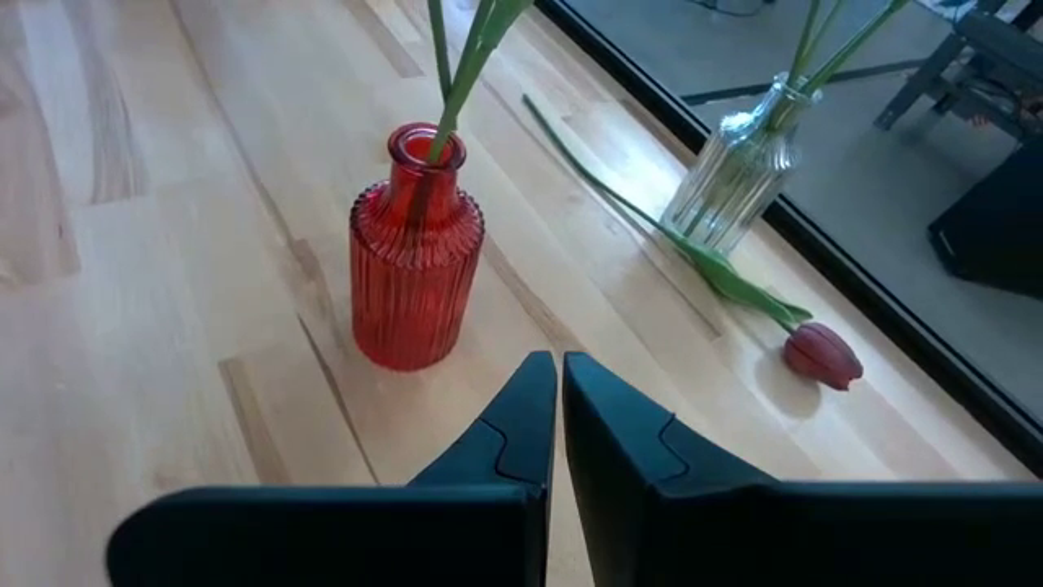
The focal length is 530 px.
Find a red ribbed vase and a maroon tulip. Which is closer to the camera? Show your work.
Red ribbed vase: pixel (418, 225), depth ≈ 21.5 cm
Maroon tulip: pixel (820, 357), depth ≈ 32.1 cm
Comparison: 21.5 < 32.1
Answer: red ribbed vase
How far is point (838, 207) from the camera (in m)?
2.027
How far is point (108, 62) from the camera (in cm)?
37.5
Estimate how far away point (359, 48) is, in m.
0.458
